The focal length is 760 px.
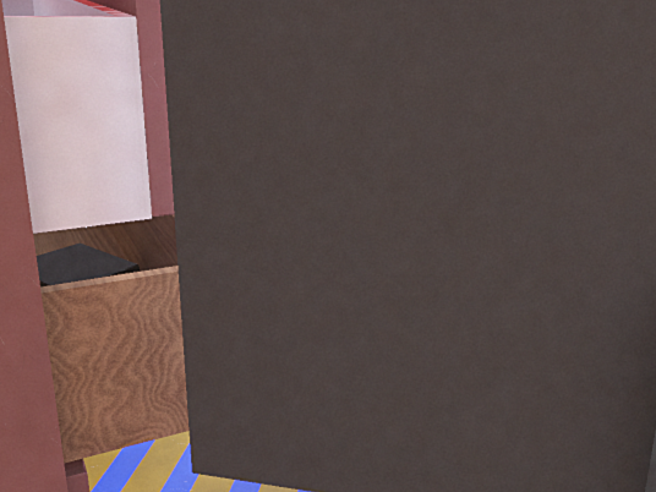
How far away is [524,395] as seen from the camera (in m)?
0.34

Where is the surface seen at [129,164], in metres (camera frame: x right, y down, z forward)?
(-0.099, -0.041, 0.388)

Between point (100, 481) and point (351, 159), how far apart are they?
42.8 centimetres

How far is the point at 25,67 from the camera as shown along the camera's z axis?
35.5 cm

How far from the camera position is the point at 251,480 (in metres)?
0.40

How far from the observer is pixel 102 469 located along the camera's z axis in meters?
0.65

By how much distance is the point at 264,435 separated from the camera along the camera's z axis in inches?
15.15

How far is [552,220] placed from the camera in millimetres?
309

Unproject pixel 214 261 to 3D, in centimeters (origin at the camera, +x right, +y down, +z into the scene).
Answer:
(-5.2, 0.7, 35.8)

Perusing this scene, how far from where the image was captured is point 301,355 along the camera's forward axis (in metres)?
0.36

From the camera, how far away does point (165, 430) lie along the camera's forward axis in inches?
17.58

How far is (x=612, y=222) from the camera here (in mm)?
302

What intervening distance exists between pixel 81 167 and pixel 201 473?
168 millimetres

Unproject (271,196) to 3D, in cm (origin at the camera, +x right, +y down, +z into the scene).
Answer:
(-2.5, -2.2, 33.9)
